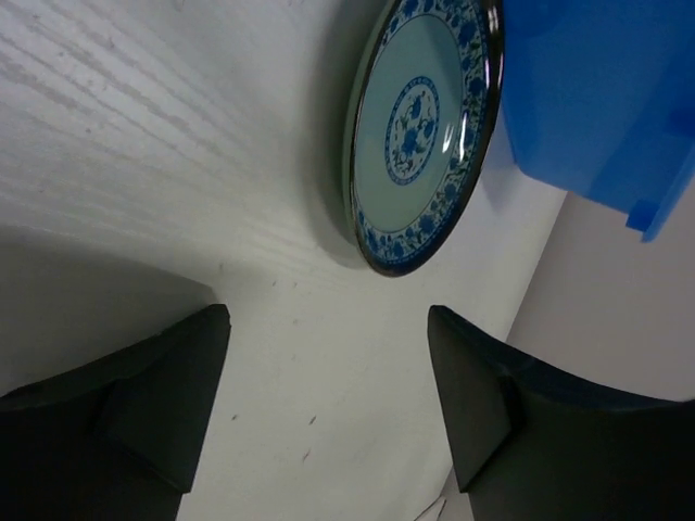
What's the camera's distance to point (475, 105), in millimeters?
Roughly 252 mm from the viewpoint.
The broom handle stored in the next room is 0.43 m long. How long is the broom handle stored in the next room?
The broom handle in the next room is 0.43 m long.
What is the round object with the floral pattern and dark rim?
A small plate
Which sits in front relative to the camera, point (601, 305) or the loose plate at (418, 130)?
That's the loose plate at (418, 130).
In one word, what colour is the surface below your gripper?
White
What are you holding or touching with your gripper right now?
I'm not holding anything; my gripper is open and empty.
